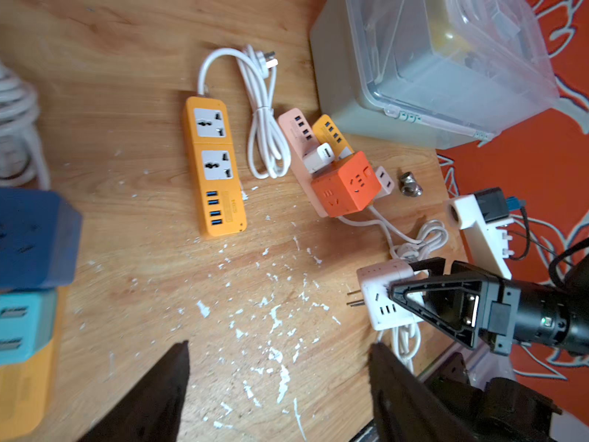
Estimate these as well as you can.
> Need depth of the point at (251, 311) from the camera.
~313mm
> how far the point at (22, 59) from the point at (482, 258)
~521mm
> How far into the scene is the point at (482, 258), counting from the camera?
~298mm
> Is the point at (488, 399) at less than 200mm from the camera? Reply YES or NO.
NO
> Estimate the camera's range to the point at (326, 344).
~369mm
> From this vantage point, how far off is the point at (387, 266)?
~300mm
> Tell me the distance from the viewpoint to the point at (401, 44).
~305mm
